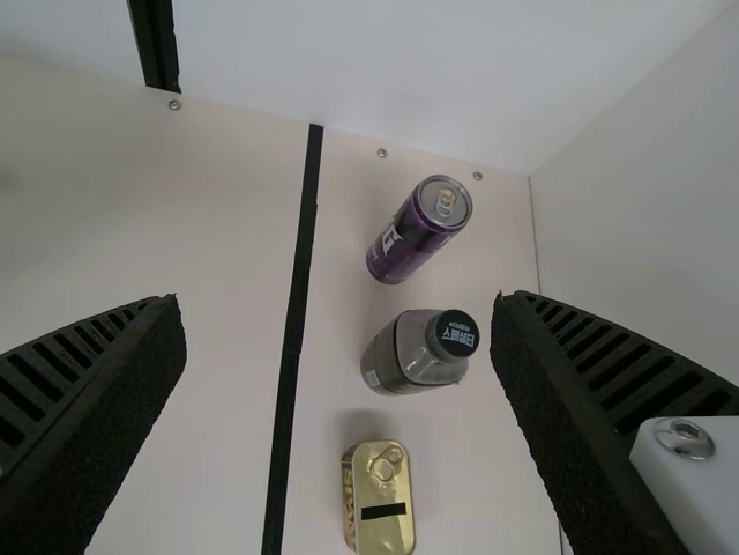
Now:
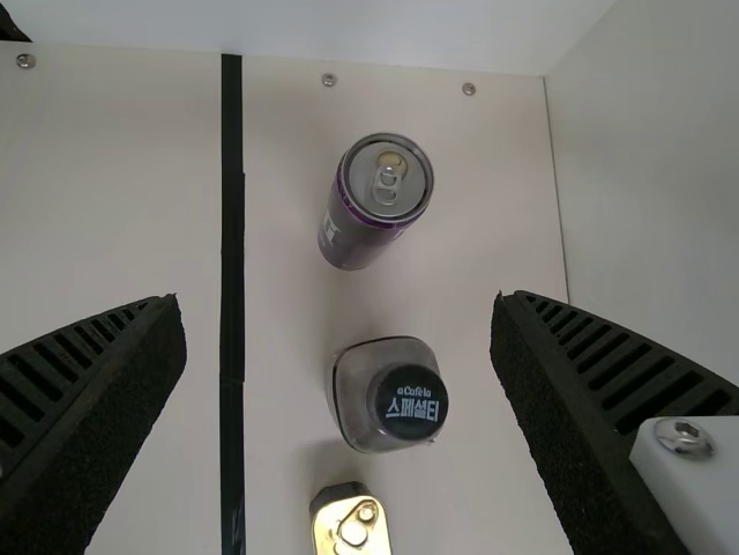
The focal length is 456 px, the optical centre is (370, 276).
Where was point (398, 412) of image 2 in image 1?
[449, 336]
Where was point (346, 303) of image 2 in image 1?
[382, 308]
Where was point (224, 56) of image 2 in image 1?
[312, 125]
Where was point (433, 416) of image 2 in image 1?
[470, 344]
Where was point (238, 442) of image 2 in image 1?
[291, 400]
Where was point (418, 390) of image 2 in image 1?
[462, 325]
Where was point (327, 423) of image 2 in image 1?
[360, 396]
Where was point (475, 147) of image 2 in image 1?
[480, 215]
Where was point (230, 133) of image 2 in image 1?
[310, 176]
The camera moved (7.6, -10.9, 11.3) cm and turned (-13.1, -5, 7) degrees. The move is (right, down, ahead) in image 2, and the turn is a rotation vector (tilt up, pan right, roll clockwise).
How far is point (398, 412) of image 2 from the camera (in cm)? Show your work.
In image 1: (449, 336)
Lens distortion: small
Without the rotation = (449, 336) rotated by (13.1, 5, -7) degrees = (491, 219)
Shift in y = 219 − 412 = -193 px
Pixels from centre = 219 − 276 = -57 px
Depth = (focal length × move down − pixels from centre × move ahead) / shift = (456 × (-10.9) − (-57) × 11.3) / (-193) = (-4970.4 − (-644.1)) / (-193) = -4326.3 / (-193) = 22.4 cm
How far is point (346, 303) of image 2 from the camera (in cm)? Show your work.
In image 1: (382, 308)
Lens distortion: small
Without the rotation = (382, 308) rotated by (13.1, 5, -7) degrees = (420, 199)
Shift in y = 199 − 303 = -104 px
Pixels from centre = 199 − 276 = -77 px
Depth = (focal length × move down − pixels from centre × move ahead) / shift = (456 × (-10.9) − (-77) × 11.3) / (-104) = (-4970.4 − (-870.1)) / (-104) = -4100.3 / (-104) = 39.4 cm
